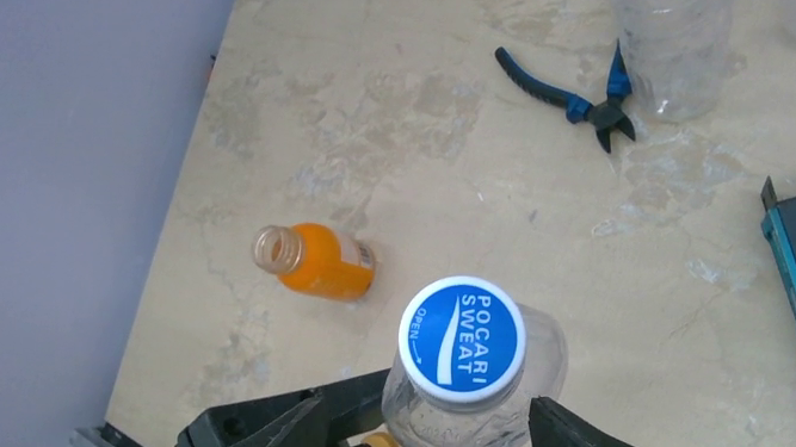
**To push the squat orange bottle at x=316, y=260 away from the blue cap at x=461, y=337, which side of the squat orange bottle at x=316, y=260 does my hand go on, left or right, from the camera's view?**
right

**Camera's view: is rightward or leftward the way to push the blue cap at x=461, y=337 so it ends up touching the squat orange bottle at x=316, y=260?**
leftward

